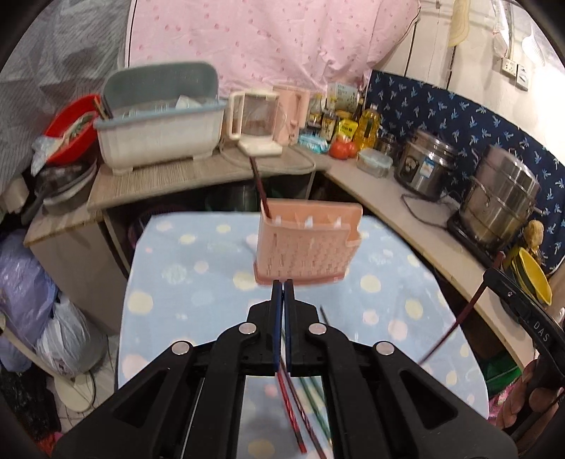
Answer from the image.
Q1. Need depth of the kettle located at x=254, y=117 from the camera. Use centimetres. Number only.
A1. 67.6

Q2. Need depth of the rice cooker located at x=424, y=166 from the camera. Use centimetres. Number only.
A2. 70.2

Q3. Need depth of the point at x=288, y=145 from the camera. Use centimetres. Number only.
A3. 84.3

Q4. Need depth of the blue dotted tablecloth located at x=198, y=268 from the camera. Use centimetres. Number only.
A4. 39.1

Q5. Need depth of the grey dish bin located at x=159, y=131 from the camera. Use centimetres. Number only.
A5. 47.4

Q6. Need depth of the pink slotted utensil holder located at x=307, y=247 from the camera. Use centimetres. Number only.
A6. 34.7

